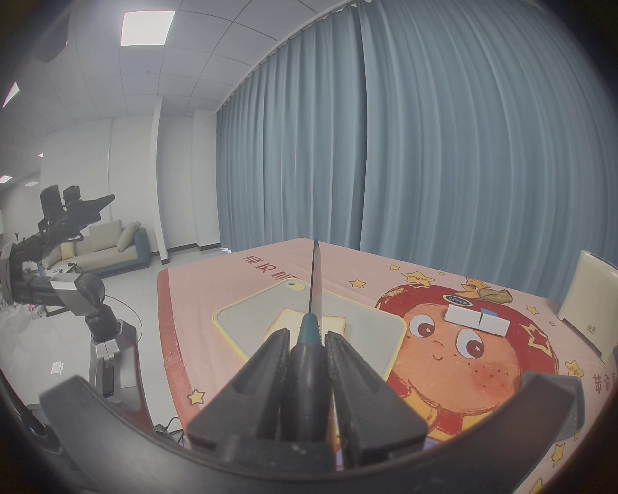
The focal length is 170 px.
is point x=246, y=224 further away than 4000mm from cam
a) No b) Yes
a)
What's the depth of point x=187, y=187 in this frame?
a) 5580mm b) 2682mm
b)
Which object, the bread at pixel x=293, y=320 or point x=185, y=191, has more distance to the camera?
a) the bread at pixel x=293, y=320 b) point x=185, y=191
b)
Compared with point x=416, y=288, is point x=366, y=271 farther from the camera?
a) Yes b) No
a)
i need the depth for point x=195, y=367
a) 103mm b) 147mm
b)
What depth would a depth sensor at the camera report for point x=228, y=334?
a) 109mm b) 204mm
b)
